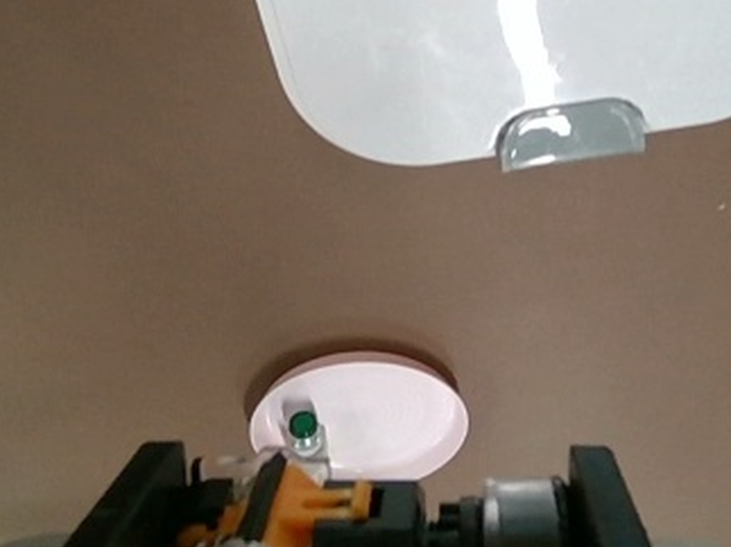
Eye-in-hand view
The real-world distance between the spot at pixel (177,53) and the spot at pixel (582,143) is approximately 26.0 centimeters.
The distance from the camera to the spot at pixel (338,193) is 59.4 centimeters.
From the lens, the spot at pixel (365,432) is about 76.9 centimeters away.
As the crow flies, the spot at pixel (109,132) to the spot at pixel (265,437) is 32.1 centimeters.
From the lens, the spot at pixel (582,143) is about 37.1 centimeters away.
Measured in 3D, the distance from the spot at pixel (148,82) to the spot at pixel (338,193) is 14.4 centimeters.
